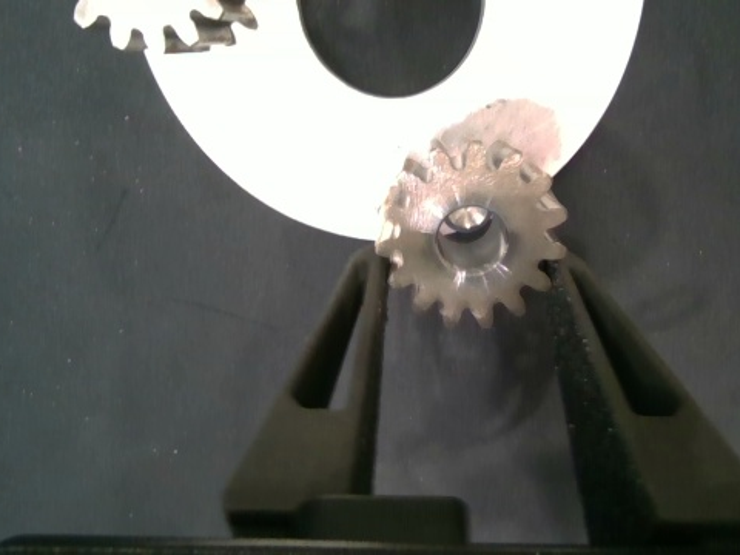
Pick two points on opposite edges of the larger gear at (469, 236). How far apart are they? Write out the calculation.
True size ≈ 3.9 cm
Edges: (438, 301), (513, 150)
Size in pixels = √((513 − 438)² + (301 − 150)²) = 169 px
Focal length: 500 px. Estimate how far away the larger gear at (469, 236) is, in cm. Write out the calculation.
Depth = focal length × true size ÷ size in pixels = 500 × 3.9 ÷ 169 = 11.5 cm
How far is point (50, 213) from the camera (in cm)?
16.2
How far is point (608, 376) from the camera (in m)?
0.08
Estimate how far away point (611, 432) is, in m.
0.08
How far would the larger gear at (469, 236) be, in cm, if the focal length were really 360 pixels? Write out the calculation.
Depth = focal length × true size ÷ size in pixels = 360 × 3.9 ÷ 169 = 8.3 cm
